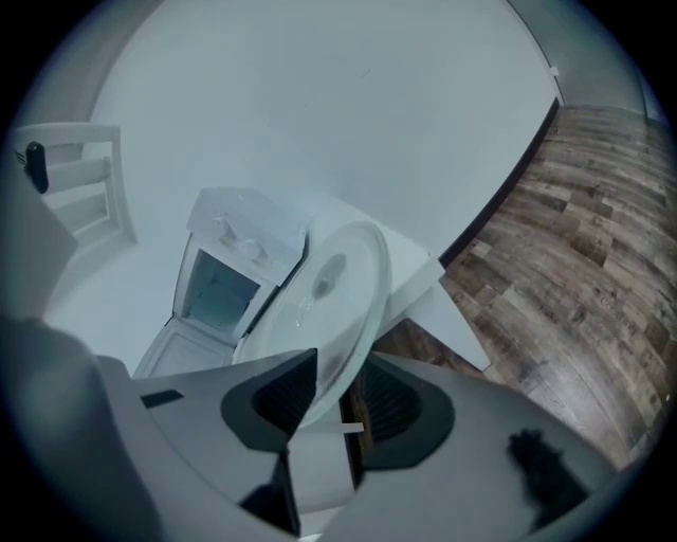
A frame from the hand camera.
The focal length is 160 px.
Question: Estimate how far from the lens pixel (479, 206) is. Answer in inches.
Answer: 27.7 inches.

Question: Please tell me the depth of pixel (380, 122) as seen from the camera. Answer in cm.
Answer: 48.8 centimetres.

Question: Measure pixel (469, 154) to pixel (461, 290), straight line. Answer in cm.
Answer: 71.0 centimetres.

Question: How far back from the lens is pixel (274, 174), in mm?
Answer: 535 millimetres.

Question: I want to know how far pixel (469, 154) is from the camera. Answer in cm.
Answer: 56.4 centimetres.

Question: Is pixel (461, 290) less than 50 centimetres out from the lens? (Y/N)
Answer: N.

